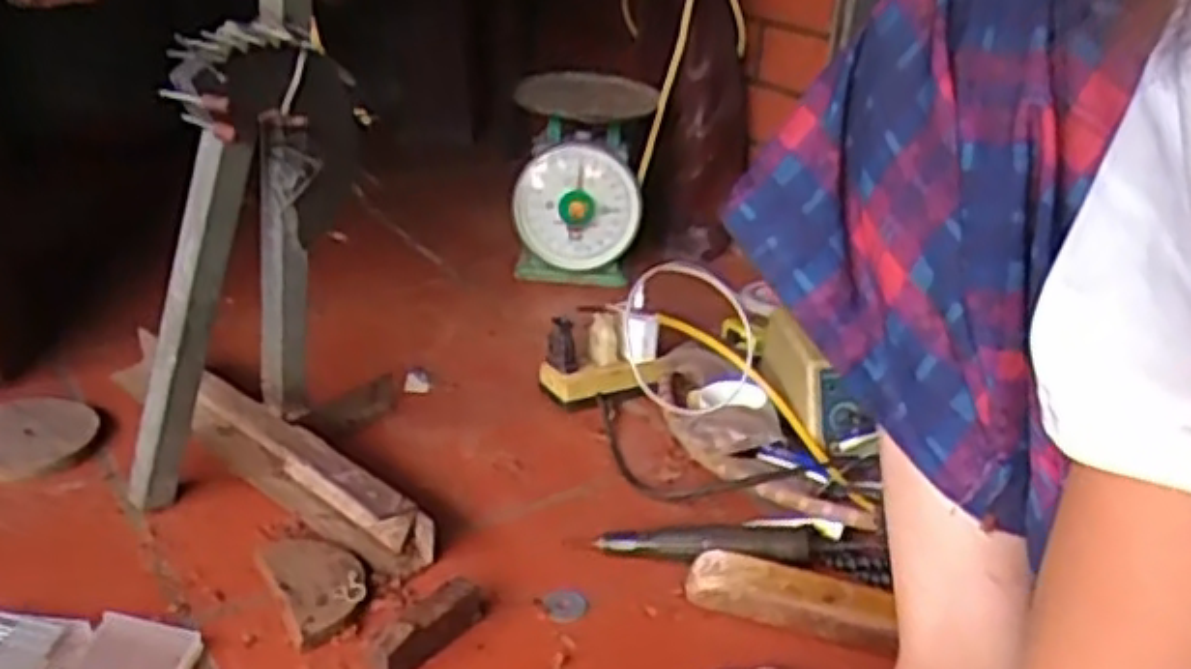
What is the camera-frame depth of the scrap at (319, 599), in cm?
71.7
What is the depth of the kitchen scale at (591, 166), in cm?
119.2
